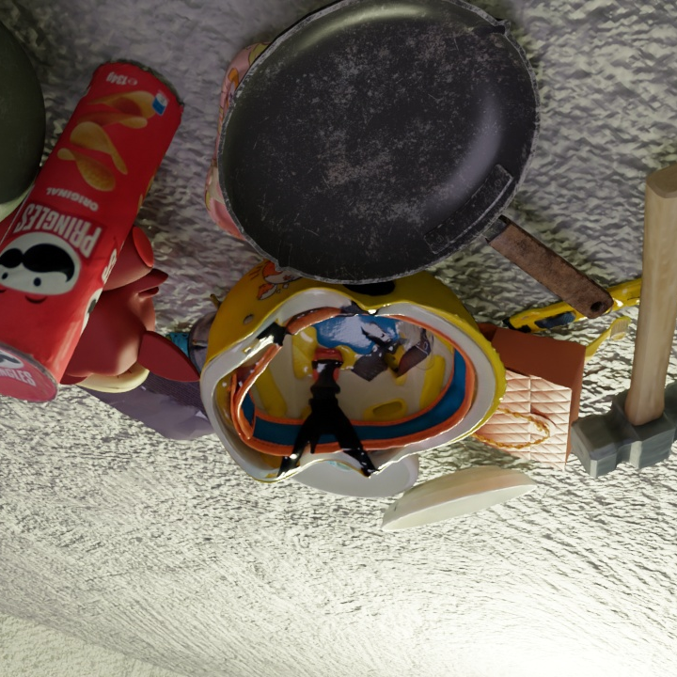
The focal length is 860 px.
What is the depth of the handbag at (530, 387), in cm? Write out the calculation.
Edge pixels: (537, 335), (510, 455)
True size parallel to the image plane ≈ 11.4 cm
Apparent size = sqrt((537 - 510)^2 + (455 - 335)^2) = 123 px
Distance from the camera = focal length * true size / apparent size = 860 * 11.4 / 123 = 79.7 cm
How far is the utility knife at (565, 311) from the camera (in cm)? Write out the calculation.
Edge pixels: (507, 327), (641, 289)
True size parallel to the image plane ≈ 11.3 cm
Apparent size = sqrt((641 - 507)^2 + (327 - 289)^2) = 139 px
Distance from the camera = focal length * true size / apparent size = 860 * 11.3 / 139 = 69.9 cm
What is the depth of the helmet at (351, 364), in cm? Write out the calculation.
Edge pixels: (198, 382), (506, 382)
True size parallel to the image plane ≈ 25.5 cm
Apparent size = 506 - 198 = 308 px
Distance from the camera = focal length * true size / apparent size = 860 * 25.5 / 308 = 71.2 cm
